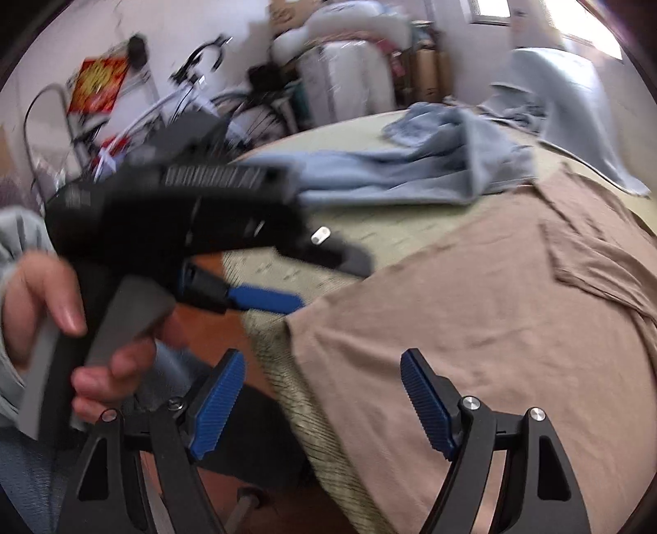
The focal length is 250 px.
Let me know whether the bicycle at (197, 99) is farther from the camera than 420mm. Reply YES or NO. YES
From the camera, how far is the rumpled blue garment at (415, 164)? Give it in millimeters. 314mm
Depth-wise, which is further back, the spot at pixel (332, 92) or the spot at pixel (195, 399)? the spot at pixel (332, 92)
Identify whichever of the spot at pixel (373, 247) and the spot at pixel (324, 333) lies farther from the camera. the spot at pixel (373, 247)
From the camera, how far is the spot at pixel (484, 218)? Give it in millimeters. 249mm
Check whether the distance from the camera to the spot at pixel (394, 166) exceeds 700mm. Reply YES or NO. NO
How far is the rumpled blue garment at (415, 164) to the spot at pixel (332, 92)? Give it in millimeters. 865mm
